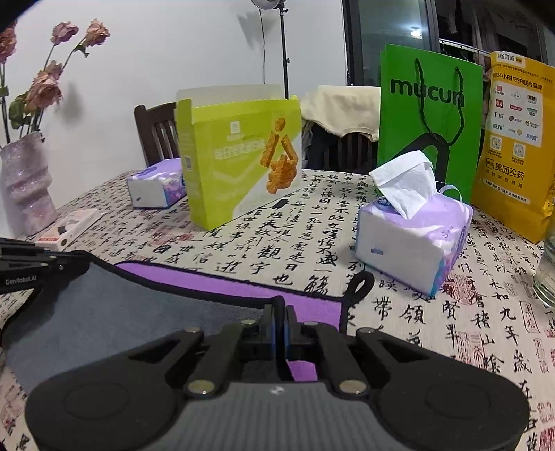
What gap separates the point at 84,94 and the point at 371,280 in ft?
3.02

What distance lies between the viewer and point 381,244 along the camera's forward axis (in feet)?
0.79

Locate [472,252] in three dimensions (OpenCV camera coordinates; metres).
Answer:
(0.254, 0.004, 0.271)

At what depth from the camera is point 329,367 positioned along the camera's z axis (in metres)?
0.06

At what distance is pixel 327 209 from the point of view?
0.39m

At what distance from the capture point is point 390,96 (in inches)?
12.58

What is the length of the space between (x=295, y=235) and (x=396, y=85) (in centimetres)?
27.9

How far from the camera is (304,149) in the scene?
47.73 inches

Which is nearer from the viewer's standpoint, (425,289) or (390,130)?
(425,289)

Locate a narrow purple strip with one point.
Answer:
(243,290)

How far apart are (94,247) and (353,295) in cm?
37.9

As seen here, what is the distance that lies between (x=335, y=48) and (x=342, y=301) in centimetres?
180.9

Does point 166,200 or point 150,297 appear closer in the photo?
point 150,297

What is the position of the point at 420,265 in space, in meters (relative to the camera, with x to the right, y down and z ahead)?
(0.129, 0.015, 0.211)

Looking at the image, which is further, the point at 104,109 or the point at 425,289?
the point at 104,109

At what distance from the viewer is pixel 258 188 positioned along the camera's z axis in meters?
0.39

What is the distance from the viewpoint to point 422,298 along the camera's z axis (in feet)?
0.71

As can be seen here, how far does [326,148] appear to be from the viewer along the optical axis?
1.18 metres
